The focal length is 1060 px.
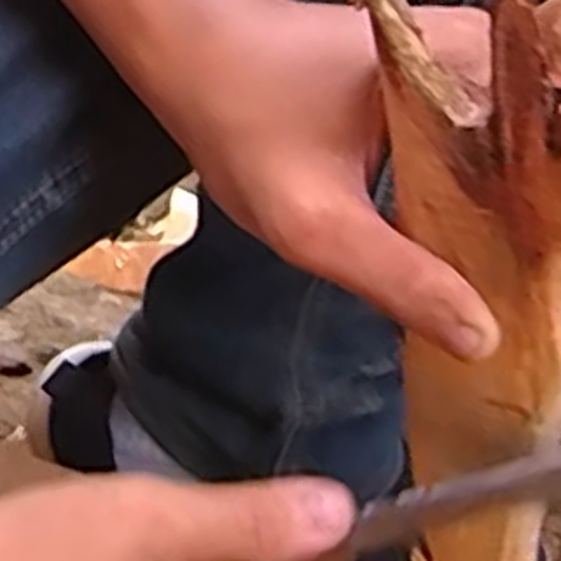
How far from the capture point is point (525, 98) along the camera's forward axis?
0.752 ft

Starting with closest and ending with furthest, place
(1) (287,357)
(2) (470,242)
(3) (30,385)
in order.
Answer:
(2) (470,242)
(1) (287,357)
(3) (30,385)

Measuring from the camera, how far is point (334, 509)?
0.898ft

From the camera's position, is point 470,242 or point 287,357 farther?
point 287,357

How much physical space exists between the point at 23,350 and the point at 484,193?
426mm

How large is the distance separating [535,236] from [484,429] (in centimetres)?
7.3

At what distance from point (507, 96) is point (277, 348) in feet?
0.80

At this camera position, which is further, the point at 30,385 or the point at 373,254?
the point at 30,385

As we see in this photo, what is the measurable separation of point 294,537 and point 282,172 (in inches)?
3.56

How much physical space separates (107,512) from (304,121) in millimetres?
107

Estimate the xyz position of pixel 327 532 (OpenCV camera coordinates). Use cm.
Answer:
(1.1, 6.2, 27.1)

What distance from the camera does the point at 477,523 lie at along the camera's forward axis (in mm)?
312

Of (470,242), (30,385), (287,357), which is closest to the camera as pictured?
(470,242)

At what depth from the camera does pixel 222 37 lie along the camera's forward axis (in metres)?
0.28

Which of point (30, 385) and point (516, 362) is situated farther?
point (30, 385)

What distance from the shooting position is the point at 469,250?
26.4 centimetres

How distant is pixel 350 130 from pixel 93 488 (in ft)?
0.35

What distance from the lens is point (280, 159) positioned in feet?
0.87

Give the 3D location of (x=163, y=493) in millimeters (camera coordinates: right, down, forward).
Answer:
(-29, 52, 260)

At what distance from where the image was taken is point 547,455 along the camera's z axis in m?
0.28

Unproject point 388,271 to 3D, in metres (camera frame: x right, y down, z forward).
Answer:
(0.026, -0.002, 0.265)

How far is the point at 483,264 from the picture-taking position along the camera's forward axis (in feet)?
0.87

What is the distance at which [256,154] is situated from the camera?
0.27 metres
